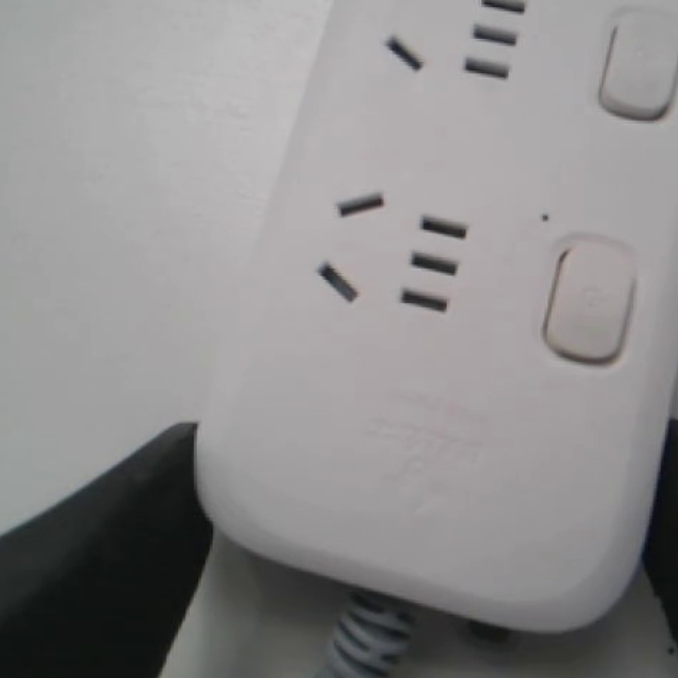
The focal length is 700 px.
Question: Please say distance from gripper finger tip until the power strip @ [467, 361].
Answer: Distance is 1.1 inches.

